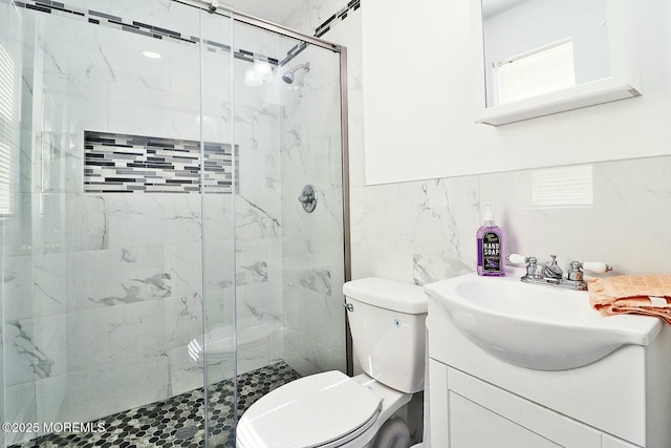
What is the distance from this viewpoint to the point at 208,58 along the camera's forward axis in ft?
4.16

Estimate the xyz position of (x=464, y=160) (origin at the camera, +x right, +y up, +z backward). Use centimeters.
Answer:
(47, 23, -116)

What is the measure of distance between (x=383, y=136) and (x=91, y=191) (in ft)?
5.07

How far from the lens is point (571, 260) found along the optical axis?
0.91 metres

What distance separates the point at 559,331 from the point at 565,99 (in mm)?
617

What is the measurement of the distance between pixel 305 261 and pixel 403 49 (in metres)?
1.18

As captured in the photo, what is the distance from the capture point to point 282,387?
1.19m

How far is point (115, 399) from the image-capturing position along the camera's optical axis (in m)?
1.72

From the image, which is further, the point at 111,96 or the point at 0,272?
the point at 111,96

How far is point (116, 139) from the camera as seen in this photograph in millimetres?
1750

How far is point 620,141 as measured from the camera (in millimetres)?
817

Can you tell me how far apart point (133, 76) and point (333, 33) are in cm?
114

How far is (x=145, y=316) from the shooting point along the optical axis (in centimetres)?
181

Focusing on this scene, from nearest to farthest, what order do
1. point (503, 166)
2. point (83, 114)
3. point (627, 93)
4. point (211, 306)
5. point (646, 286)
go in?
point (646, 286) → point (627, 93) → point (503, 166) → point (211, 306) → point (83, 114)

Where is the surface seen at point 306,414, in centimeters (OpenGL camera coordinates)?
(-9, -61, -103)

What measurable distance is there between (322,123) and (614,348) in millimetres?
1543

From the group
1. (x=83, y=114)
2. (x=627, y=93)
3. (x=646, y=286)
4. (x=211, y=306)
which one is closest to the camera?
(x=646, y=286)

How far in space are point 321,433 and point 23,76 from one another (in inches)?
76.7

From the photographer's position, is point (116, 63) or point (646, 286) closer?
point (646, 286)

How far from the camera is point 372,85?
1543mm

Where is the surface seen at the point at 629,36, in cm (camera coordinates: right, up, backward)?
(70, 45, -76)

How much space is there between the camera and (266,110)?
6.02ft

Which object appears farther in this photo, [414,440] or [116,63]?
[116,63]
